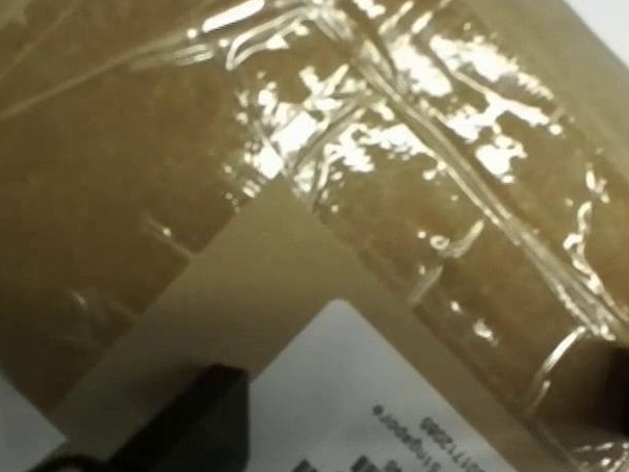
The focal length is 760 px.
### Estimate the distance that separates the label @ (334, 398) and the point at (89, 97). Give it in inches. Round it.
Estimated: 3 in.

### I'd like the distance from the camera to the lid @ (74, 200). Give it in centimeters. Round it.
That's 14 cm.

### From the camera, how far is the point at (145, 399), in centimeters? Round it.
It's about 15 cm away.

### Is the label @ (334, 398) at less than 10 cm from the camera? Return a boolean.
false

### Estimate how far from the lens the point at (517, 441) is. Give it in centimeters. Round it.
That's 16 cm.

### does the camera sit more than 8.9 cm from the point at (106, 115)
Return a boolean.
true

